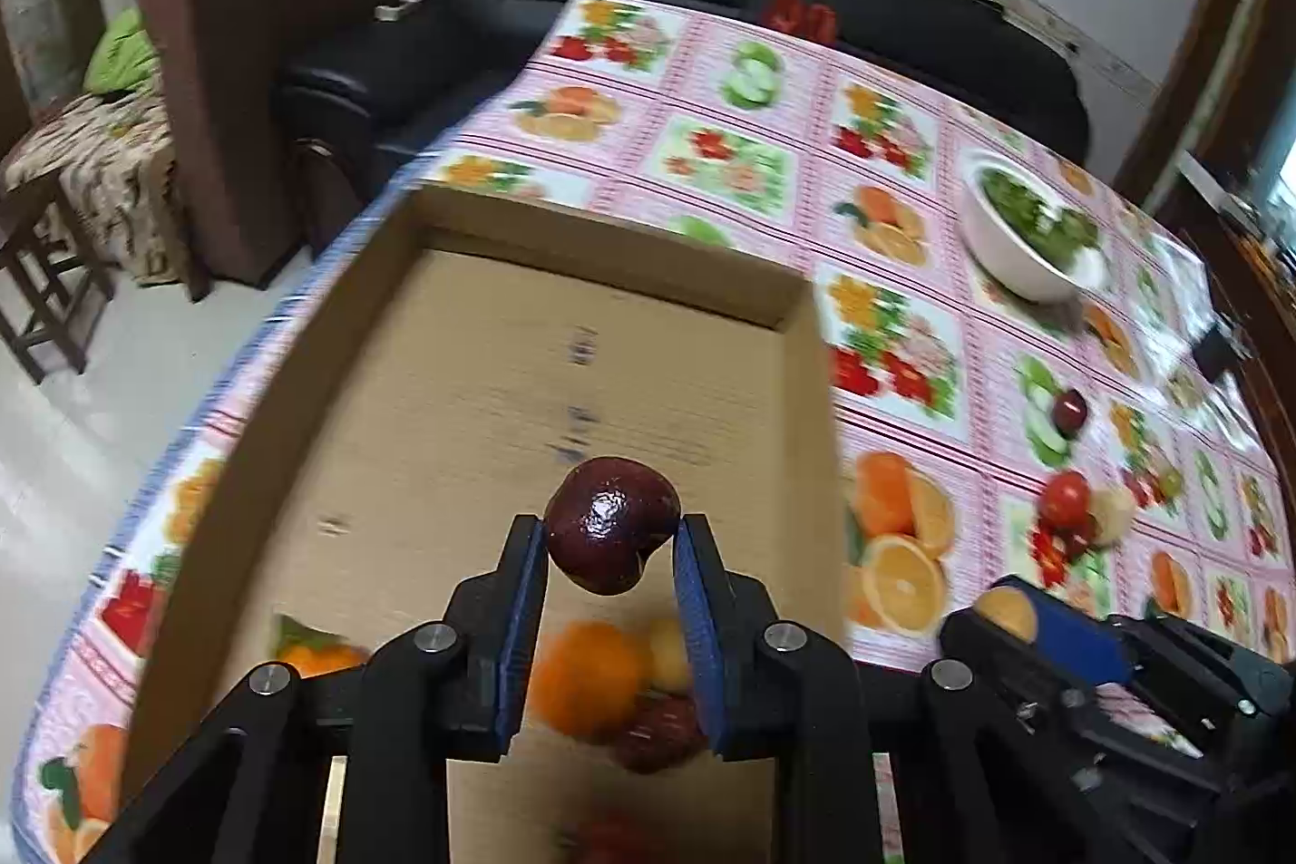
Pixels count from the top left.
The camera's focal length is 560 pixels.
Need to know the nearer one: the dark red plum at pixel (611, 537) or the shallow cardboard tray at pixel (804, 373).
dark red plum
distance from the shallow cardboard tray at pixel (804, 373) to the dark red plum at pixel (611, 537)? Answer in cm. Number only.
15.8
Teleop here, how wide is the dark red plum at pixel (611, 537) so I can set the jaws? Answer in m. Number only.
0.024
